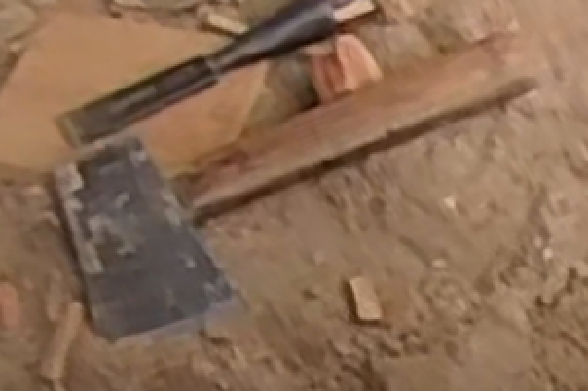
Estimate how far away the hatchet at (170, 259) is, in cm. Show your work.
Opposite edges: (56, 200), (542, 71)
Physical span: about 26.2 cm
Apparent span = sqrt((542 - 56)^2 + (200 - 71)^2) = 503 px
Focal length: about 1550 px
Distance from the camera = focal length * physical span / apparent span = 1550 * 26.2 / 503 = 80.7 cm
